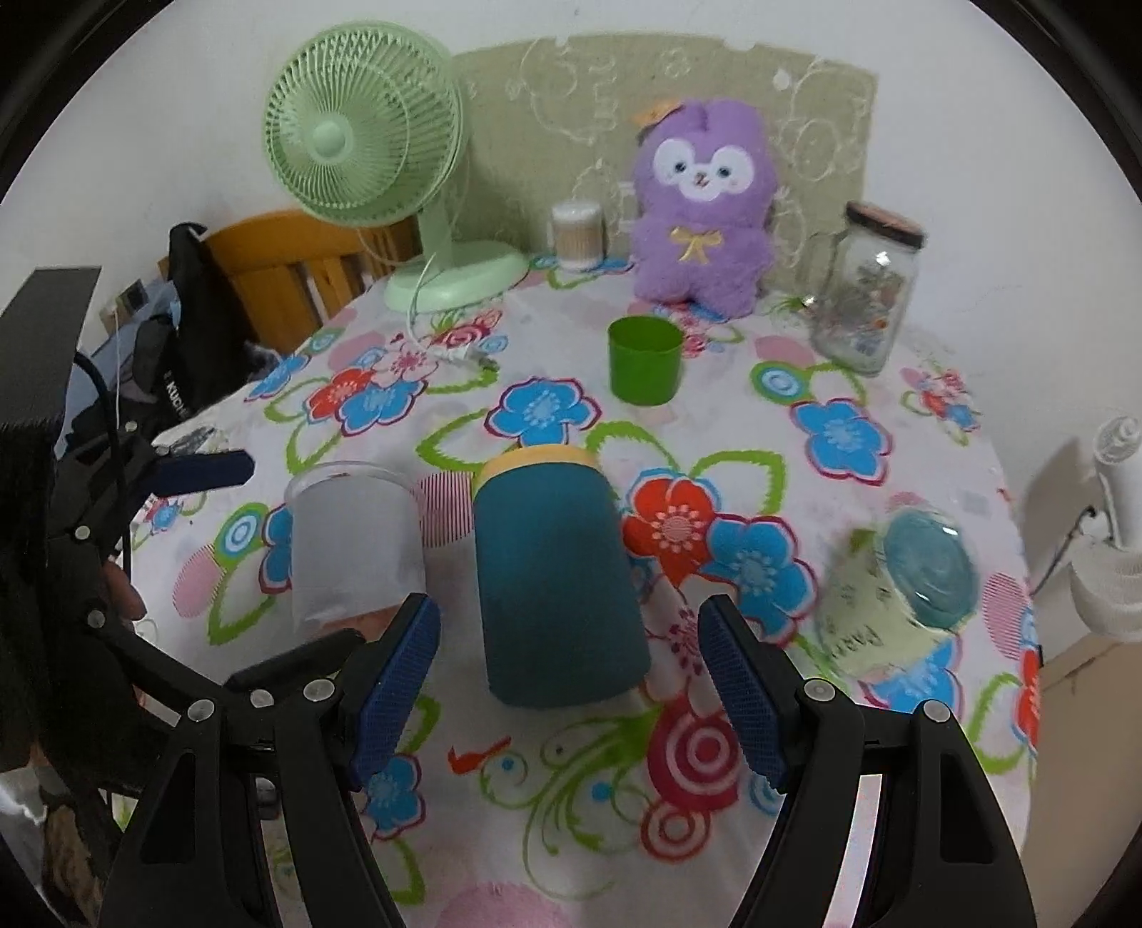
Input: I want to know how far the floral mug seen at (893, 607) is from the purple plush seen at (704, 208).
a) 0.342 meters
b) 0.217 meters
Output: a
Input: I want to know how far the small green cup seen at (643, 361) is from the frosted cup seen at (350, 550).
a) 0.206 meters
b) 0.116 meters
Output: a
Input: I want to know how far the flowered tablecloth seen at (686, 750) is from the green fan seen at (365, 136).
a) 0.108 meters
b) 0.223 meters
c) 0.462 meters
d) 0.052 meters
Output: c
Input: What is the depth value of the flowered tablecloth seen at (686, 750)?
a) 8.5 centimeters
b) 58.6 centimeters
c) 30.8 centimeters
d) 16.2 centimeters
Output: d
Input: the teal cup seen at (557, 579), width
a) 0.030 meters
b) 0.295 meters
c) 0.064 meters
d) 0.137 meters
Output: c
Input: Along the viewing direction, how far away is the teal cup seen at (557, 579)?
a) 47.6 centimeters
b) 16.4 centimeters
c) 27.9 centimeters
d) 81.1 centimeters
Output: b
